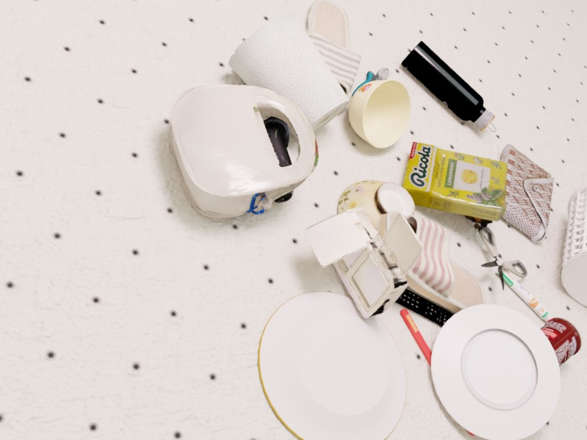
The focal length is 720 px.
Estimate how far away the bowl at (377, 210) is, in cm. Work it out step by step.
Opposite edges: (346, 187), (415, 222)
Physical size ≈ 12.4 cm
Apparent size = √((415 − 346)² + (222 − 187)²) = 77 px
Depth = focal length × physical size / apparent size = 720 × 12.4 / 77 = 115.9 cm
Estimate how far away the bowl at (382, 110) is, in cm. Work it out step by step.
Opposite edges: (378, 79), (378, 149)
Physical size ≈ 12.0 cm
Apparent size = 149 − 79 = 70 px
Depth = focal length × physical size / apparent size = 720 × 12.0 / 70 = 123.4 cm
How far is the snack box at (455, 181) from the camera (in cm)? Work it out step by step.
Opposite edges: (405, 170), (506, 193)
Physical size ≈ 18.1 cm
Apparent size = √((506 − 405)² + (193 − 170)²) = 104 px
Depth = focal length × physical size / apparent size = 720 × 18.1 / 104 = 125.3 cm
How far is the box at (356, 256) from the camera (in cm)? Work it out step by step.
Opposite edges: (328, 218), (395, 302)
Physical size ≈ 14.8 cm
Apparent size = √((395 − 328)² + (302 − 218)²) = 107 px
Depth = focal length × physical size / apparent size = 720 × 14.8 / 107 = 99.6 cm
